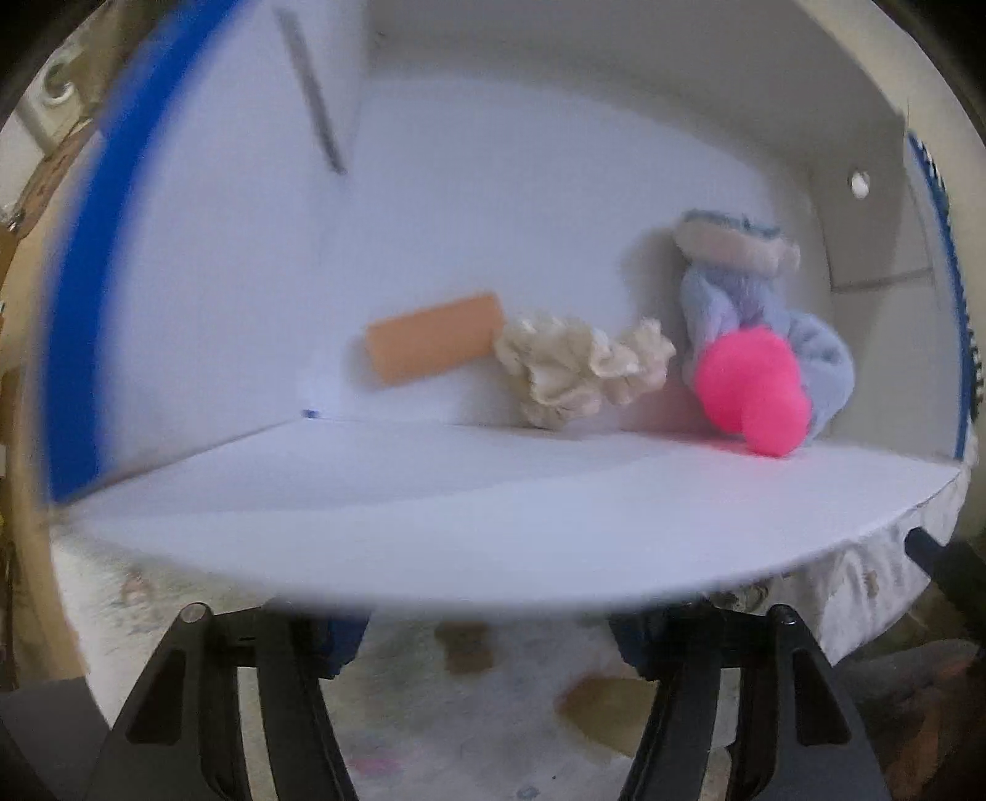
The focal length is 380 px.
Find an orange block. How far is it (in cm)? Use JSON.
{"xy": [432, 345], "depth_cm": 12.7}
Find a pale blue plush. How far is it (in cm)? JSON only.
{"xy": [734, 296], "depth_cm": 13.1}
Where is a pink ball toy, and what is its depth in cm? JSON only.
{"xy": [749, 389], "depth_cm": 11.3}
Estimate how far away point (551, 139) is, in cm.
13.9
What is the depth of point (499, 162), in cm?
13.7
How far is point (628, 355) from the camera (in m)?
0.11
